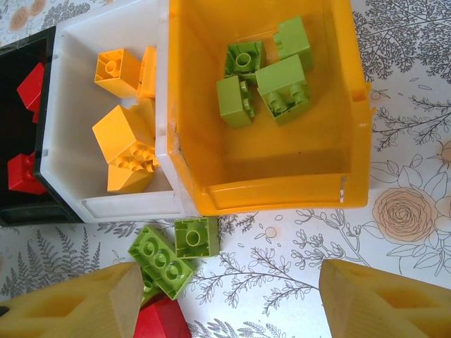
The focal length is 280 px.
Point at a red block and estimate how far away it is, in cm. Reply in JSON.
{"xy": [22, 181], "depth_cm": 26.3}
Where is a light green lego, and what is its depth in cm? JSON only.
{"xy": [292, 40], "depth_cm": 21.3}
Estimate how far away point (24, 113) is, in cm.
32.4
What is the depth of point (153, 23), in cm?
23.7
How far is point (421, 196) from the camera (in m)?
0.19
